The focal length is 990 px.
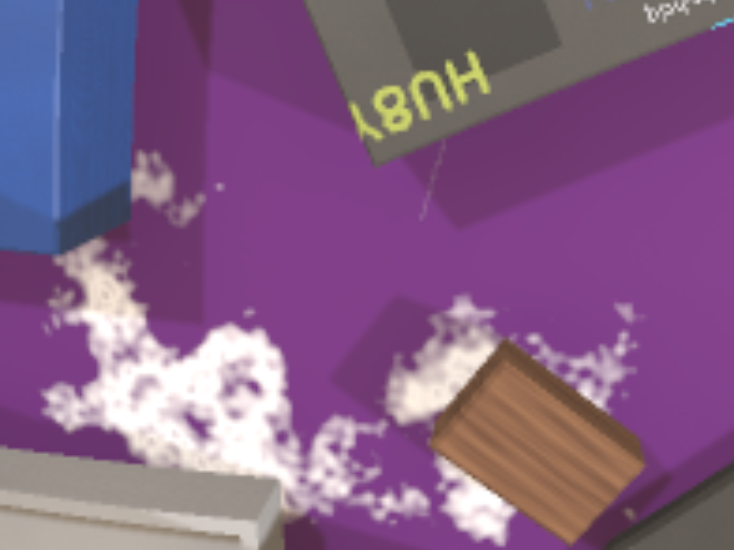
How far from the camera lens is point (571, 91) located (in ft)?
0.766

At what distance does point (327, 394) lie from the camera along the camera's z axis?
0.864ft

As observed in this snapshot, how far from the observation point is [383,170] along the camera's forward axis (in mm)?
246

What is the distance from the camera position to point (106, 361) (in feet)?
0.894

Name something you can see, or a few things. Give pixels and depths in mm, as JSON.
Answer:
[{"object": "block", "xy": [537, 443], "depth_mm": 235}]
